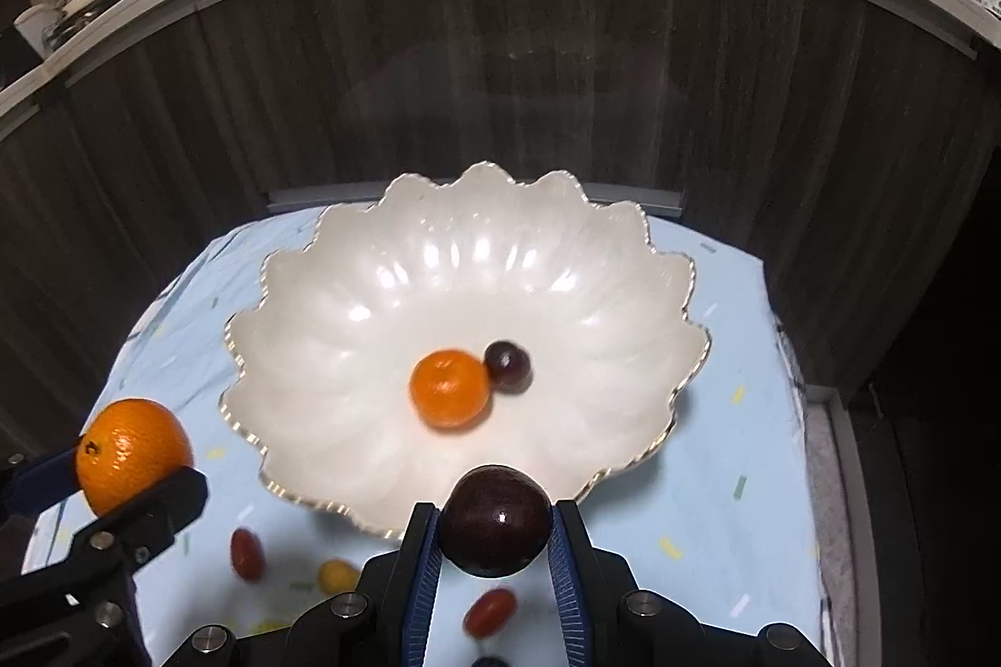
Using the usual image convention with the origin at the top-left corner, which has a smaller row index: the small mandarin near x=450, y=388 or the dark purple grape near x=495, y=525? the small mandarin
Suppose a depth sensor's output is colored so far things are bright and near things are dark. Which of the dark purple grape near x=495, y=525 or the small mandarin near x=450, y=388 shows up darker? the dark purple grape
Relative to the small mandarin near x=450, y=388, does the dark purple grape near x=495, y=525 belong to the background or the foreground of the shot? the foreground
